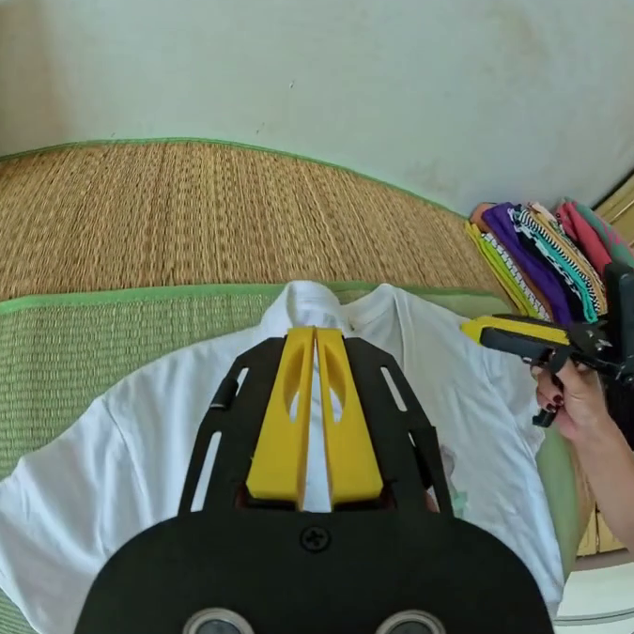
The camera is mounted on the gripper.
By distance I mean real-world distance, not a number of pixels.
Question: Estimate the distance that separates pixel (125, 325) and pixel (172, 400). Roughly is fine. Answer in a sentence.
Answer: distance from pixel (125, 325) to pixel (172, 400) is roughly 7 centimeters

Question: the depth at pixel (172, 400)? Roughly is fine. Answer in a sentence.
Answer: The camera sees pixel (172, 400) at a depth of 16 centimeters.

Question: Is pixel (171, 223) at less than 50 centimeters from the camera? (Y/N)
Answer: Y

Question: Say which is more distant from the camera: pixel (126, 411) or pixel (125, 325). Answer in a sentence.
Answer: As for pixel (126, 411) and pixel (125, 325), the farther away is pixel (125, 325).

